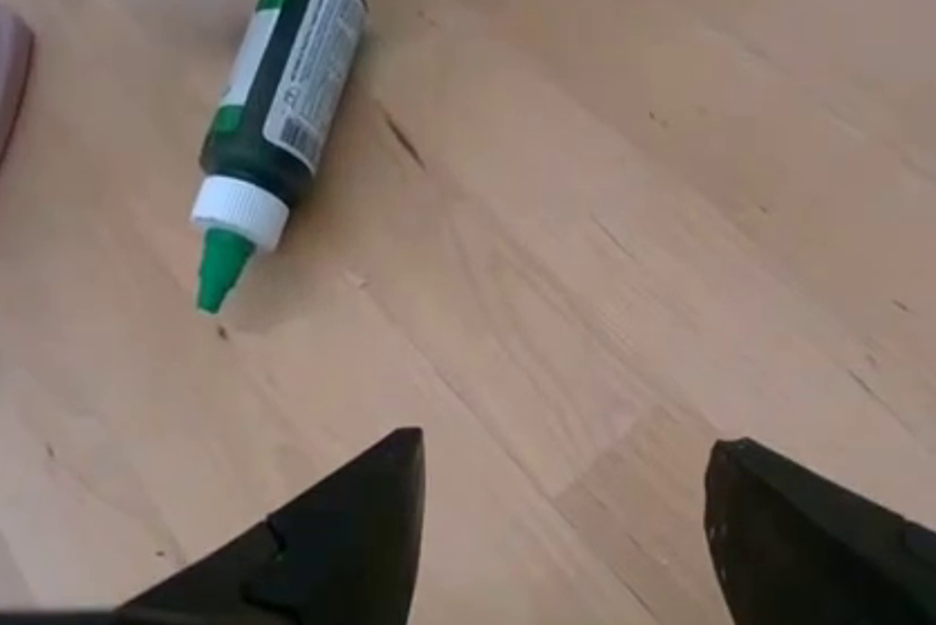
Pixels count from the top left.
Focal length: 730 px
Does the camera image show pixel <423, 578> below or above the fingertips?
below
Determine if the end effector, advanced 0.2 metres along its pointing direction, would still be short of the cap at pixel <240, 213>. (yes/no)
no
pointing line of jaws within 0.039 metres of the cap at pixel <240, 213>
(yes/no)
no
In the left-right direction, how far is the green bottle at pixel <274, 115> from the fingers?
0.082 metres left
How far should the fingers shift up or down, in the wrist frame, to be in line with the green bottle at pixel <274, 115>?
0.041 metres up
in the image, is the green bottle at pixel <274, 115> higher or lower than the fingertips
higher
